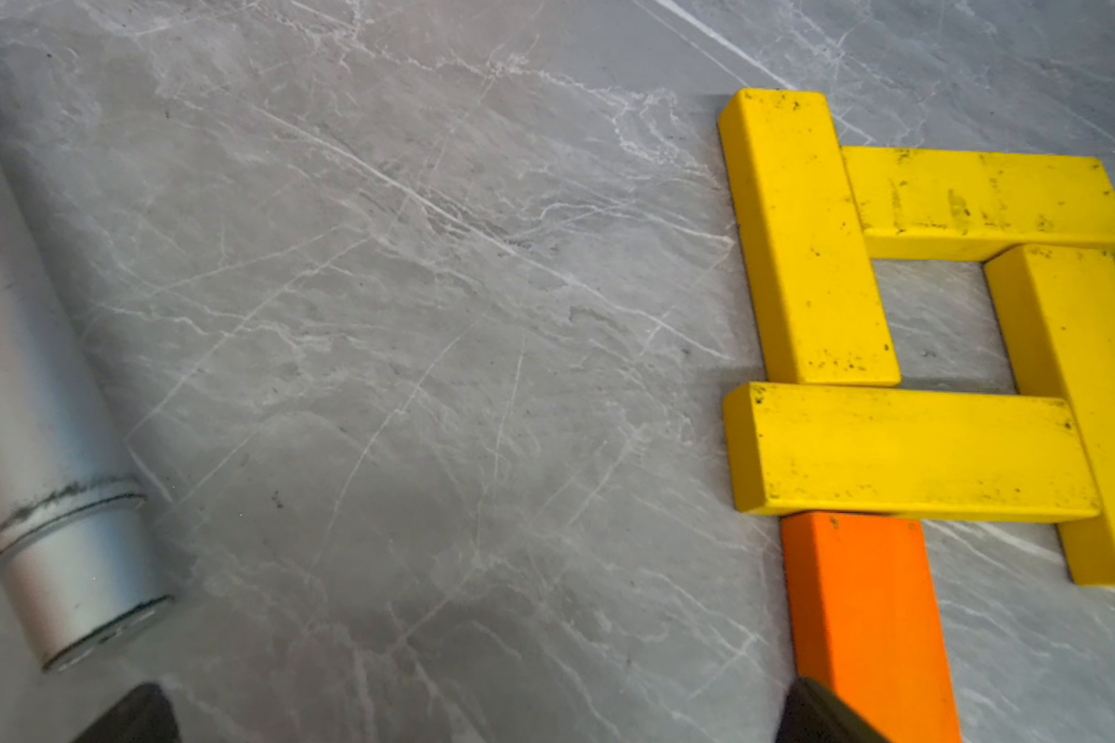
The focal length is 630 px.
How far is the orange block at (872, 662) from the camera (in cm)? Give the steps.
Real size ~ 3.2 cm
Edge pixels: (803, 675), (944, 649)
Apparent size = sqrt((944 - 803)**2 + (675 - 649)**2) = 143 px
Distance from the camera = focal length * real size / apparent size = 630 * 3.2 / 143 = 14.1 cm
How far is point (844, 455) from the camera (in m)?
0.156
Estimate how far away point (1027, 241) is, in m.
0.187
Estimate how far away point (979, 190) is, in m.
0.190
